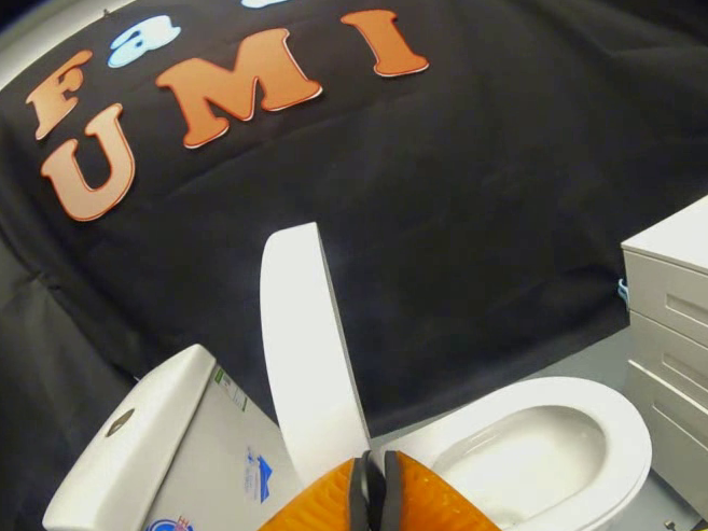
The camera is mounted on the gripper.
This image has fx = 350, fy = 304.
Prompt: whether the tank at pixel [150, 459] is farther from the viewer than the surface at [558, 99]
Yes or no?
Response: no

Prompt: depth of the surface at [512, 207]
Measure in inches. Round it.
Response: roughly 40 inches

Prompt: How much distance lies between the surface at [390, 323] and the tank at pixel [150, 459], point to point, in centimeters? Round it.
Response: roughly 87 centimeters

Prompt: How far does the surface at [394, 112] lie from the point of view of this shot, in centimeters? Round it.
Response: roughly 92 centimeters

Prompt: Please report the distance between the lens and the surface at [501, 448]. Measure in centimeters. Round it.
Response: roughly 49 centimeters

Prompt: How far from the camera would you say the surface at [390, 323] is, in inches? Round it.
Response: roughly 41 inches

